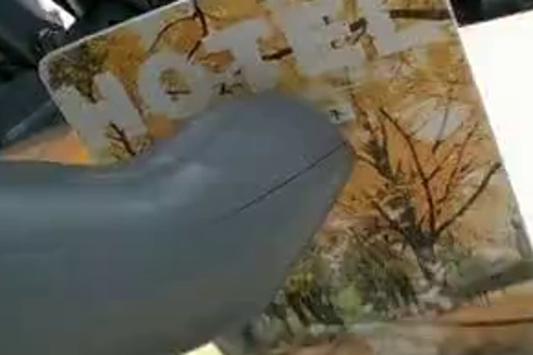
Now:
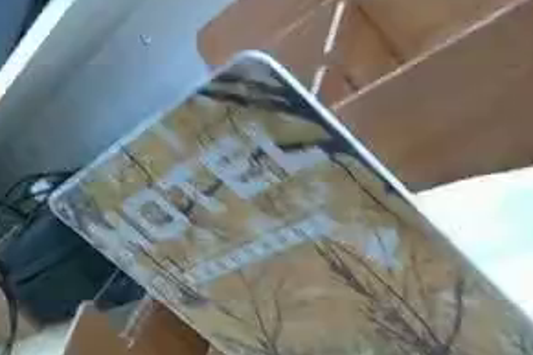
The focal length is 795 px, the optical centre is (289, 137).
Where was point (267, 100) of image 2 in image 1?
moved
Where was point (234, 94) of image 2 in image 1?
moved
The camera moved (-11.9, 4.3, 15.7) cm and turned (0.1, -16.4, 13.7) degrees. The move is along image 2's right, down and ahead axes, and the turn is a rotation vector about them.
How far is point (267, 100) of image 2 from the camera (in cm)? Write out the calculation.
Match in image 1: it moved, so can't triangulate
Estimated depth ≈ 8.3 cm
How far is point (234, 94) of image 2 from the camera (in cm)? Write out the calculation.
Match in image 1: it moved, so can't triangulate
Estimated depth ≈ 8.4 cm
